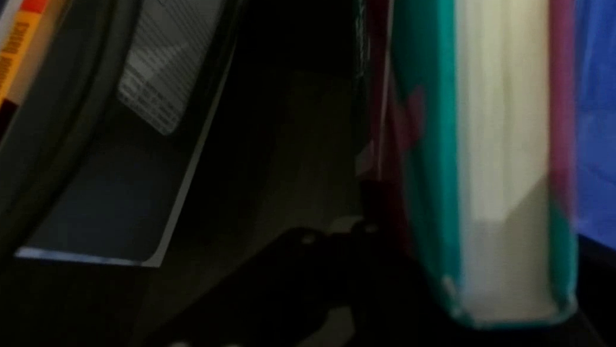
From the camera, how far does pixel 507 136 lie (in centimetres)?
6.1

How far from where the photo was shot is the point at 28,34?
184 millimetres

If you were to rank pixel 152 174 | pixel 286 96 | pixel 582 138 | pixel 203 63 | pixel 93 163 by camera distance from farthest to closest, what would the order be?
1. pixel 286 96
2. pixel 203 63
3. pixel 152 174
4. pixel 93 163
5. pixel 582 138

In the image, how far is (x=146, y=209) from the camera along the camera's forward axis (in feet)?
0.888

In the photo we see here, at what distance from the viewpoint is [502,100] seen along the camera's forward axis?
0.198 feet

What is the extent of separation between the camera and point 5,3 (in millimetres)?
187

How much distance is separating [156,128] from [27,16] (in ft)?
0.292

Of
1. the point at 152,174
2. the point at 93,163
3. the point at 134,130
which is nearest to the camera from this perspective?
the point at 93,163

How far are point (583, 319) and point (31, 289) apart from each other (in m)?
0.333

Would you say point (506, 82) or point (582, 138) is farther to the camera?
point (582, 138)

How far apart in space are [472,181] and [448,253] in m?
0.011

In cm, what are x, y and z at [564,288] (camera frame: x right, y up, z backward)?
(3.7, -1.7, -6.1)

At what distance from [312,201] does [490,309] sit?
249 mm

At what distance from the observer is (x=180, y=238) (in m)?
0.327

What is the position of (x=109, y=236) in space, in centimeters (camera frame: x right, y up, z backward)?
(-10.6, -3.4, -24.0)

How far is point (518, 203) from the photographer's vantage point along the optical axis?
2.41 inches

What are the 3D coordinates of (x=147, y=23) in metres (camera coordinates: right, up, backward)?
(-0.084, 0.079, -0.234)

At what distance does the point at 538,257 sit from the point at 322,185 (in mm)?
252

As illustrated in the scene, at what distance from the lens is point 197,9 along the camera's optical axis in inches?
11.04

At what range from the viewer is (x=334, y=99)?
32.9cm

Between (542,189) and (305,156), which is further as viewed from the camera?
(305,156)

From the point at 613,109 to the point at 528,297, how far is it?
5.28 inches

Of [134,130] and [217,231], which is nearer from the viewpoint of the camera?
[134,130]
